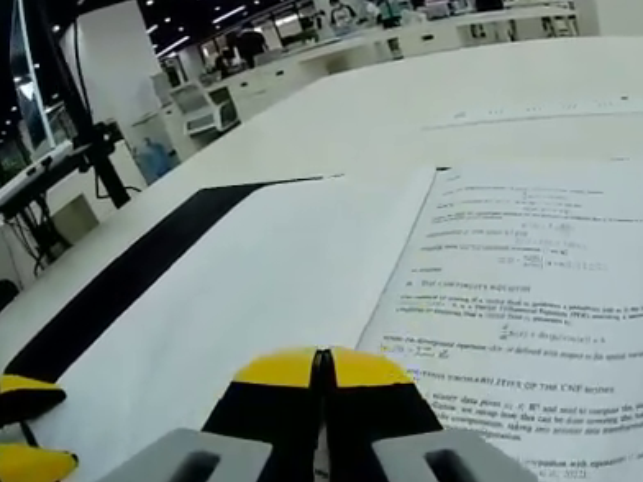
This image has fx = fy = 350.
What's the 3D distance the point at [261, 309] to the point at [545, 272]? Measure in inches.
5.5 inches.
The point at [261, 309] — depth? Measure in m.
0.181 meters.
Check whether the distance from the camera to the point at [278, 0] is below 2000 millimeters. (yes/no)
No.
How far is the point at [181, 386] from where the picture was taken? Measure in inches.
5.8 inches.
